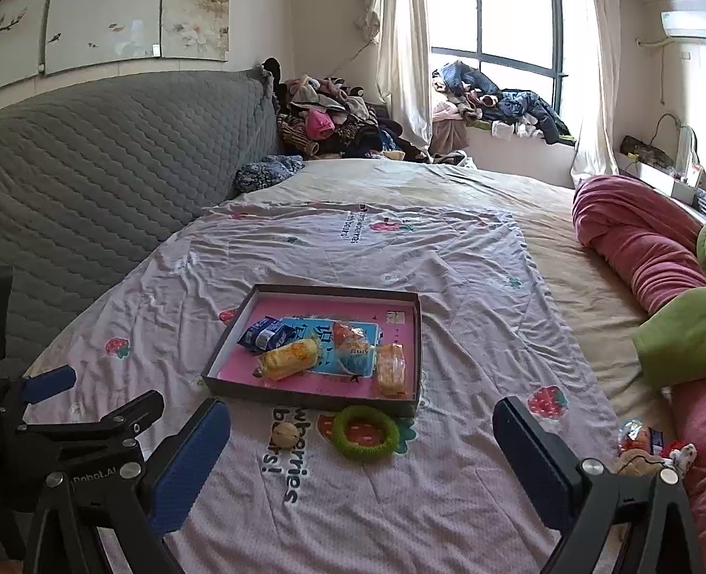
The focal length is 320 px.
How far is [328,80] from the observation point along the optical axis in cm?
190.8

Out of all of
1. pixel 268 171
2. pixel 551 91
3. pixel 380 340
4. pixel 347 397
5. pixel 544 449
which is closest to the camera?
pixel 544 449

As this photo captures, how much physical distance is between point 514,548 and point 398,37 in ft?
9.201

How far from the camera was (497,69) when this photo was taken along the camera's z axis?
2490 millimetres

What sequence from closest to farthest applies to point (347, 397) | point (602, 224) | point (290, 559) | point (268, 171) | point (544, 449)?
point (544, 449), point (290, 559), point (347, 397), point (602, 224), point (268, 171)

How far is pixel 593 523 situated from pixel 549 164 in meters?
3.141

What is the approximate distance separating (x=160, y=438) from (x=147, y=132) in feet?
3.050

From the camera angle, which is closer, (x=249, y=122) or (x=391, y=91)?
(x=249, y=122)

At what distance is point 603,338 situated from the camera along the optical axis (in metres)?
0.464

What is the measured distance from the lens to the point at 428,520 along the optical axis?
0.254 metres

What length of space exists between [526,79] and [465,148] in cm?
130.0

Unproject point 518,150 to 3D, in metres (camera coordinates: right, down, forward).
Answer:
(1.454, -1.243, 2.377)

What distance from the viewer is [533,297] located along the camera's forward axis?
567 mm

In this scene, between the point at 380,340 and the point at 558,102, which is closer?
the point at 380,340

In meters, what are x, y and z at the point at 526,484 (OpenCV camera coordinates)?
(0.053, 0.060, 0.073)

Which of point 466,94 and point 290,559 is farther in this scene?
point 466,94

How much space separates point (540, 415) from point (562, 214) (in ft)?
3.196

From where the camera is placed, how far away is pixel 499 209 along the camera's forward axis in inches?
39.12

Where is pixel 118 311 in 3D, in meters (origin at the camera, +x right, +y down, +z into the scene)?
(-0.511, 0.043, 0.554)

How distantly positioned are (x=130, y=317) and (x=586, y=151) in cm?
325.9

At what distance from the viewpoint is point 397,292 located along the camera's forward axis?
0.552 meters

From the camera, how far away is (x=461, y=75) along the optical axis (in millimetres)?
2372

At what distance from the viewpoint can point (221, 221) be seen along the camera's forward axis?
2.961 feet
